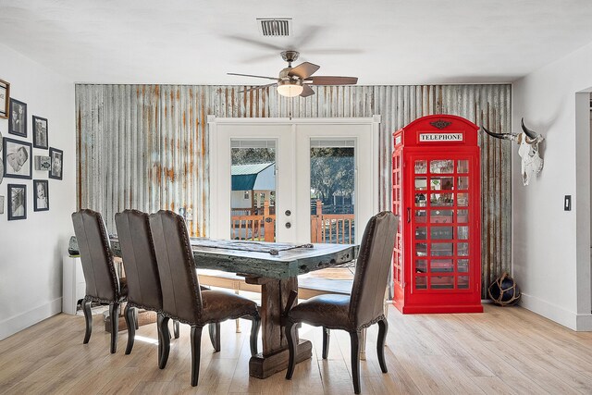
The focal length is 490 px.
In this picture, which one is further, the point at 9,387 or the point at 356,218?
the point at 356,218

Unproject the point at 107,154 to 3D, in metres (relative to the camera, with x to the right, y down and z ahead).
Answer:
(-2.16, -0.50, 5.58)

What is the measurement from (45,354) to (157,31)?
8.60ft

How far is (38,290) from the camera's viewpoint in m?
4.66

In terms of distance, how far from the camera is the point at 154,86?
5.60 metres

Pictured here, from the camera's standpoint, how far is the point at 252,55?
4.48 metres

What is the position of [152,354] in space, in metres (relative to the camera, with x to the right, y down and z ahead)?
(-1.09, 1.19, 3.68)

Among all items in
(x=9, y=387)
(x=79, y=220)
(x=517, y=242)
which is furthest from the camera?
(x=517, y=242)

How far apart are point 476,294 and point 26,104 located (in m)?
4.79

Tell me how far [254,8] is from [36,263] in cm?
318

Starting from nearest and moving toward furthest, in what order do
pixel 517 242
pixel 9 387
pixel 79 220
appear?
pixel 9 387, pixel 79 220, pixel 517 242

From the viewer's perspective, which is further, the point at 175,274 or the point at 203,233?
the point at 203,233

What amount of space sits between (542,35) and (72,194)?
4883 millimetres

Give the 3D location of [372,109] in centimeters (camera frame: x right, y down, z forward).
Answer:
(88, -101, 558)

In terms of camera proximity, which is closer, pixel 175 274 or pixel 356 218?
pixel 175 274

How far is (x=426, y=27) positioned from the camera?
12.3ft

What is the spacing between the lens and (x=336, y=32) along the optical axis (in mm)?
3863

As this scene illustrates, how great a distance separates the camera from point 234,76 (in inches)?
204

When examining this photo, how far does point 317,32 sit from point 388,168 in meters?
2.16

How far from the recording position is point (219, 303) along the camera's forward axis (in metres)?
3.16

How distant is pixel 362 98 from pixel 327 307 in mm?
3162

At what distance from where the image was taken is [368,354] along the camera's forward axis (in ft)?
12.1

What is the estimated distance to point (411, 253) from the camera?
4969 mm
